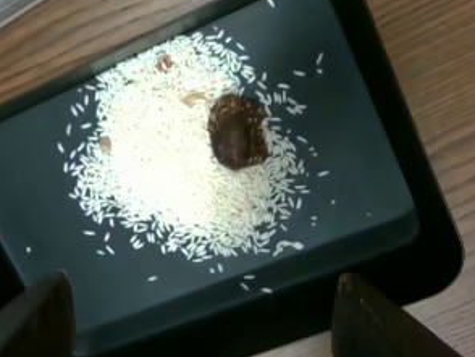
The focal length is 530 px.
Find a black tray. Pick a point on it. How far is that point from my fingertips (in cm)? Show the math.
Where the fingertips would meet: pixel (199, 301), depth ~ 9.5 cm
Black tray: pixel (12, 170), depth ~ 32.8 cm
Ahead = object depth - fingertip depth = 32.8 - 9.5 = 23.3 cm
Right of the fingertips ~ -11.8 cm
Down from the fingertips ~ 0.4 cm
Total distance = sqrt(ahead**2 + right**2 + down**2) = sqrt(23.3**2 + (-11.8)**2 + 0.4**2) = 26.1 cm
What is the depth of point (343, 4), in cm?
28.2
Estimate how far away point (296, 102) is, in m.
0.299
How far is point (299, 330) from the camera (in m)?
0.303
